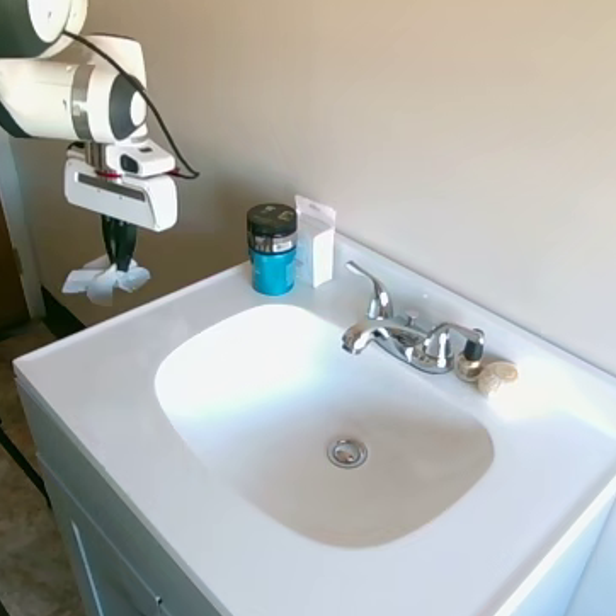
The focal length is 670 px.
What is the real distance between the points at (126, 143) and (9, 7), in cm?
50.5
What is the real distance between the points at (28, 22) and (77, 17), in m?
0.202
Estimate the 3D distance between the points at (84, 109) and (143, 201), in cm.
16.7
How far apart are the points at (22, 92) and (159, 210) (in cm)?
22.3
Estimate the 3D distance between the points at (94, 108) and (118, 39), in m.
0.124
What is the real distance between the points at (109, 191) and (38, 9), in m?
0.546
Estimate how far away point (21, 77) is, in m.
0.802
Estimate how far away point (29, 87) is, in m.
0.806
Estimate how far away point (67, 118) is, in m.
0.818
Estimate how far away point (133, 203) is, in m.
0.960
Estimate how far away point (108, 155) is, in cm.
92.4
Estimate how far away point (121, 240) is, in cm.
101.0
